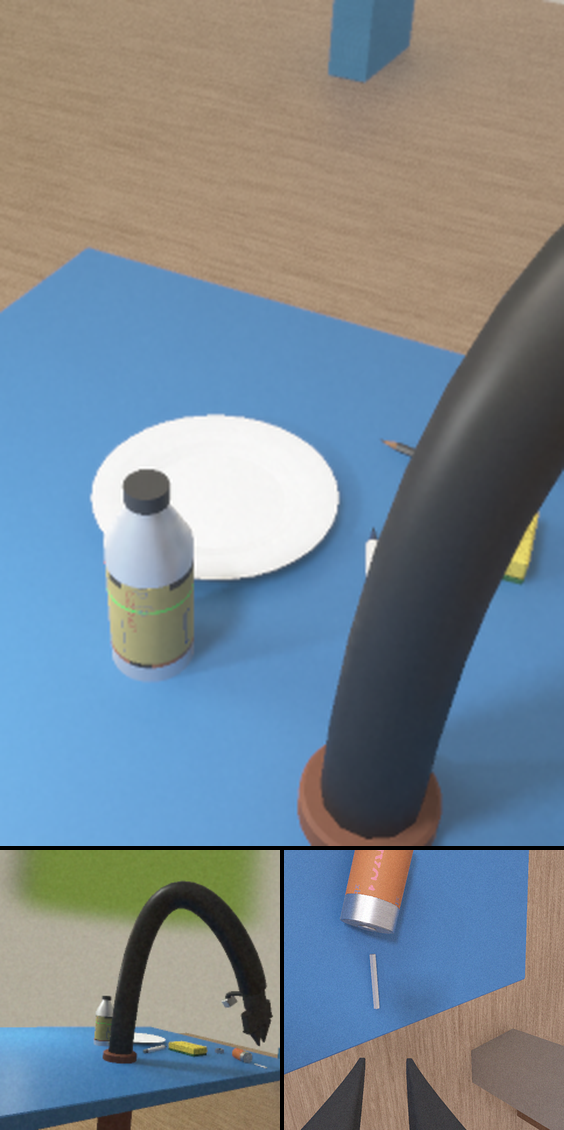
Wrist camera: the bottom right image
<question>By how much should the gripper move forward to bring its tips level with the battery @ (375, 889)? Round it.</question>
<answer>6 centimeters</answer>
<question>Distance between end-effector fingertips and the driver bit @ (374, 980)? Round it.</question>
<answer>8 centimeters</answer>
